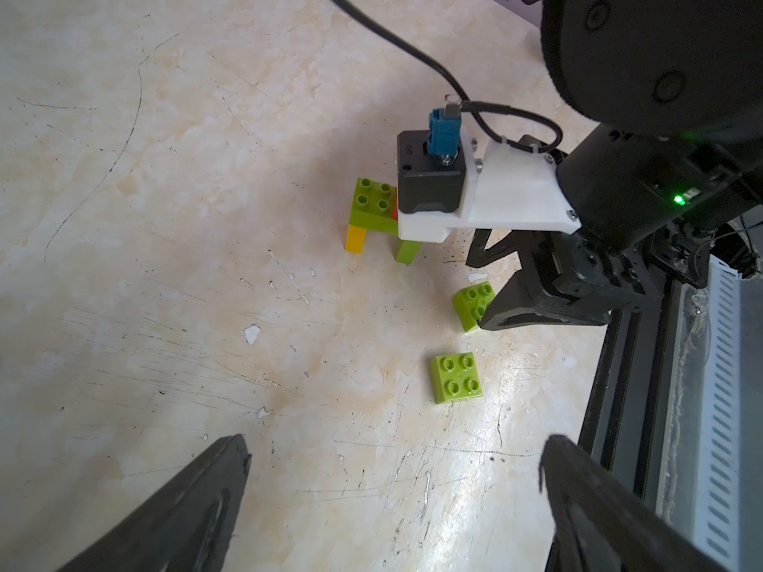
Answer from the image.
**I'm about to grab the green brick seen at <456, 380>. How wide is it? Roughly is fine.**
around 4 centimeters

